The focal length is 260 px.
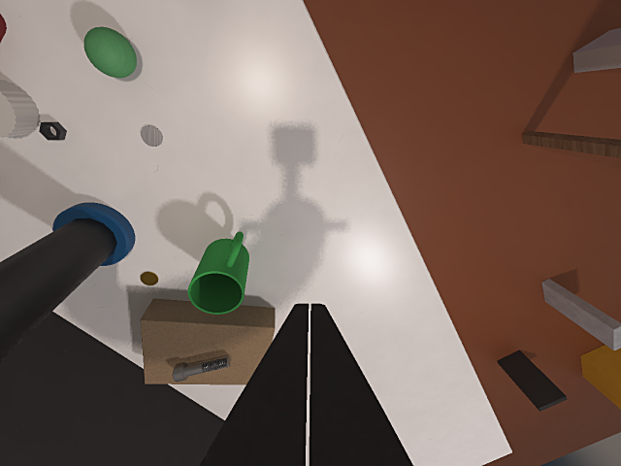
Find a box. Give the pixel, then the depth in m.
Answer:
(204, 341), 0.413 m

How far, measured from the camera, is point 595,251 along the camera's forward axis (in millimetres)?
1490

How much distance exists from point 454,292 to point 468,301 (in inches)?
5.21

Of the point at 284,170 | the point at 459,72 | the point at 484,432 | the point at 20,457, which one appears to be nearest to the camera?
the point at 284,170

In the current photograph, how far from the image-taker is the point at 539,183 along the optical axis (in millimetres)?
1240

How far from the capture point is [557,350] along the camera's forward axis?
1883mm

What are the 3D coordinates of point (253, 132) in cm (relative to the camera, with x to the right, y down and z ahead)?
(-7.3, -13.0, 33.2)

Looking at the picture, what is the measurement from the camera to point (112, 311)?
422 mm

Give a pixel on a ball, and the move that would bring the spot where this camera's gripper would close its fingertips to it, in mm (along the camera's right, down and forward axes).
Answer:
[110, 51], offset (-192, -204, 140)

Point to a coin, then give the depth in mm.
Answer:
[151,136], 317 mm

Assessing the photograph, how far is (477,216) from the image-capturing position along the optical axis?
4.186ft

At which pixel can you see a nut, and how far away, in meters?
(48, 132), 0.299 meters

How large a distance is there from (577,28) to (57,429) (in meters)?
1.98

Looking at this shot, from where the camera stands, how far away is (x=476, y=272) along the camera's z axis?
4.716ft

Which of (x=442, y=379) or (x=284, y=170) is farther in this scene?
(x=442, y=379)

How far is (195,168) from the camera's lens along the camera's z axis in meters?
0.34

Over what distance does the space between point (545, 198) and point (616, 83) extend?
51.0cm

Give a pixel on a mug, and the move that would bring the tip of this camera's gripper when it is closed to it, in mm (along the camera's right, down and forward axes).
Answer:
(220, 286), offset (-135, 51, 283)

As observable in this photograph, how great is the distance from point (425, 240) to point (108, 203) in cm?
127.6

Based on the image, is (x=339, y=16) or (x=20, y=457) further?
(x=339, y=16)

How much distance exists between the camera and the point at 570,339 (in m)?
1.84

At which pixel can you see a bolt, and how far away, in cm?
[199,368], 41.4 cm

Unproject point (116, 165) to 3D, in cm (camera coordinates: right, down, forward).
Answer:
(-24.7, -8.6, 32.8)
